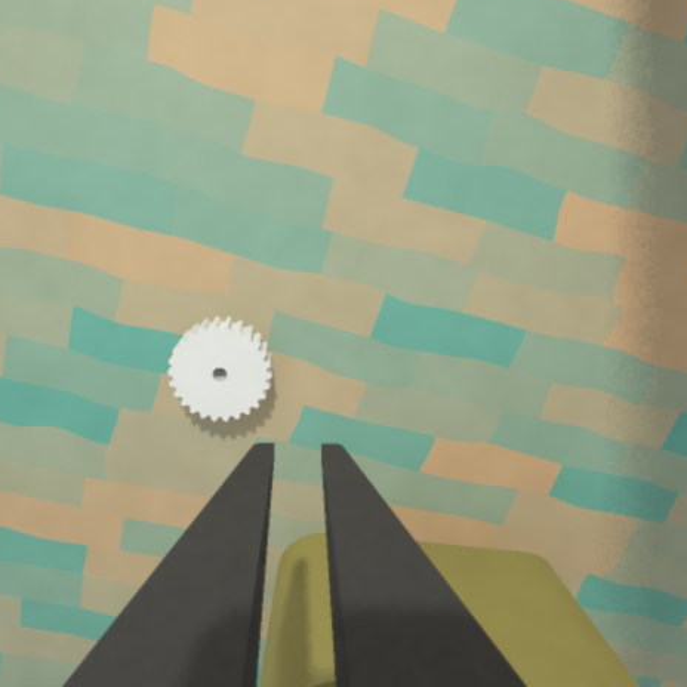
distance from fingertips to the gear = 10.8 centimetres
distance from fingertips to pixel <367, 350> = 12.4 centimetres
